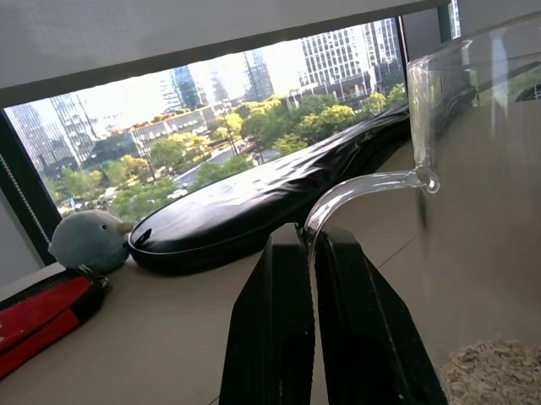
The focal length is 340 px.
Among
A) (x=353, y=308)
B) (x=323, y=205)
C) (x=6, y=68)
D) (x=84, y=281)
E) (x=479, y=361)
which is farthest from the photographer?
(x=6, y=68)

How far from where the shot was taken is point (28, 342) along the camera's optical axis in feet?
0.78

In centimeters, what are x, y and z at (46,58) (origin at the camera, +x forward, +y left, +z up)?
(45.1, 31.3, 20.5)

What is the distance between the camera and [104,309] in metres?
0.30

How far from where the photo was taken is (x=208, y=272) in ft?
1.00

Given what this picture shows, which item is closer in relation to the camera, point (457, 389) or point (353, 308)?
point (353, 308)

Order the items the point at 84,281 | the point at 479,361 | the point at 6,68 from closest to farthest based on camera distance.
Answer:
the point at 479,361
the point at 84,281
the point at 6,68

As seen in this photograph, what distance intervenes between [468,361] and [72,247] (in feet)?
1.15

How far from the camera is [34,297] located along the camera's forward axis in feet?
0.93

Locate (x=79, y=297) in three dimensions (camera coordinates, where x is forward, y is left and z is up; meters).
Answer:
(0.277, 0.163, -0.078)

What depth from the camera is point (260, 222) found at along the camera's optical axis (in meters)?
0.31

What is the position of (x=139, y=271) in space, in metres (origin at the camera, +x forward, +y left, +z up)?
(0.353, 0.142, -0.071)

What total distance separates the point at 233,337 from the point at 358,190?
5.3cm

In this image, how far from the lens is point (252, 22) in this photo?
589 mm

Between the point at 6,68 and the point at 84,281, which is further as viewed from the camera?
the point at 6,68

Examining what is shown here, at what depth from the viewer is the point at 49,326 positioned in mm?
250

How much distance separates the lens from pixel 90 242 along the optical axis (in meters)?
0.34

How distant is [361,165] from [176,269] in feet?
0.75

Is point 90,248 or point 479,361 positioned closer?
point 479,361

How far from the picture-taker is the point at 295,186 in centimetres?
34.1

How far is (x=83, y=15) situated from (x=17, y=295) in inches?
15.30

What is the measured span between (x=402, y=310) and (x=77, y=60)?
0.55 meters

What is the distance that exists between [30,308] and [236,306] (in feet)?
0.92
